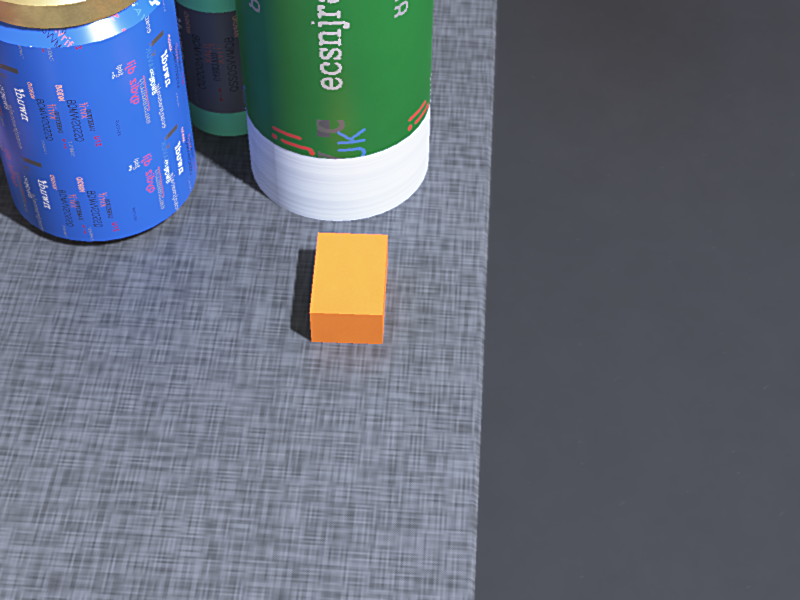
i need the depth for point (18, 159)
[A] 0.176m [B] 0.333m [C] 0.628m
[C] 0.628m
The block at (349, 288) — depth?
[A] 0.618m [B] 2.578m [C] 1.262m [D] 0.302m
[A] 0.618m
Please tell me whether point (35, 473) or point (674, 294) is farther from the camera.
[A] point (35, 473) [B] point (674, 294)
[B] point (674, 294)
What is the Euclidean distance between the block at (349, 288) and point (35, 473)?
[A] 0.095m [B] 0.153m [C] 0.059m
[B] 0.153m
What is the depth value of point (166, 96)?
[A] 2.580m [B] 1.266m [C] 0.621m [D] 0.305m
[C] 0.621m
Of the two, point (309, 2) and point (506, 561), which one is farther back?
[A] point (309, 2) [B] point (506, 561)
[B] point (506, 561)
